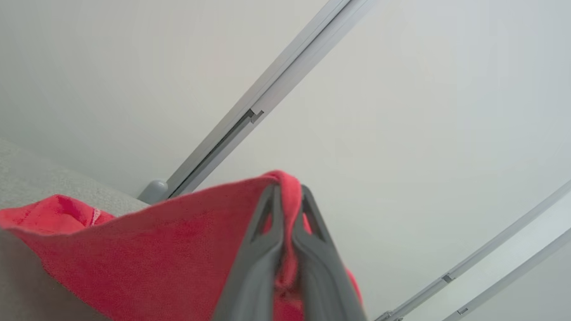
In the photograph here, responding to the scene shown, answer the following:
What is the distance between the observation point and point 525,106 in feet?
2.72

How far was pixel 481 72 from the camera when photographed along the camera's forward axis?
2.430 feet

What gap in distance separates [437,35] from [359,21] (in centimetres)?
19.0

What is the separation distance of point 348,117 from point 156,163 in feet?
1.41

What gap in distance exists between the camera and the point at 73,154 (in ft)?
1.97

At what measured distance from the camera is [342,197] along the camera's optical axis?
0.84 metres

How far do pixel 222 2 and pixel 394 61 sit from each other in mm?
374

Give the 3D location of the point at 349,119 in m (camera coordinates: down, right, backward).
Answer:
(-0.094, 0.147, -0.721)

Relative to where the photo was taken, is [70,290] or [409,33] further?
[409,33]

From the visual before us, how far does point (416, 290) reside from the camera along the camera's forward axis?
118.2 cm

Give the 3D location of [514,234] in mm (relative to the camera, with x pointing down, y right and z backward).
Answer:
(276, 853, -1112)

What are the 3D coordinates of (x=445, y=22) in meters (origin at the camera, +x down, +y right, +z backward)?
(-0.294, 0.340, -0.658)

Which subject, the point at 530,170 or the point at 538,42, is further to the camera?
the point at 530,170

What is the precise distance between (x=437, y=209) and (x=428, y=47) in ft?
1.70

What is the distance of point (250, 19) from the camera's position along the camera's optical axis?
1.844 feet

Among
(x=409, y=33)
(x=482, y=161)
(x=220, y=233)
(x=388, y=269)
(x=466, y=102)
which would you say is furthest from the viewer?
(x=388, y=269)

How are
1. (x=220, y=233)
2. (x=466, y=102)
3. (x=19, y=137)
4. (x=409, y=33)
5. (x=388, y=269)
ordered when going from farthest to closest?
(x=388, y=269) → (x=466, y=102) → (x=409, y=33) → (x=19, y=137) → (x=220, y=233)

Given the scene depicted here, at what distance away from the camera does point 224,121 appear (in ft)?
2.13

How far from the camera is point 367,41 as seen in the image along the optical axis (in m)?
0.64

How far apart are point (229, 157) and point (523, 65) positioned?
0.76 meters

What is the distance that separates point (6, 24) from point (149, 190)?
0.36 m

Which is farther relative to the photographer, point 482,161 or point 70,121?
point 482,161

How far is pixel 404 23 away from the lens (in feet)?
2.10
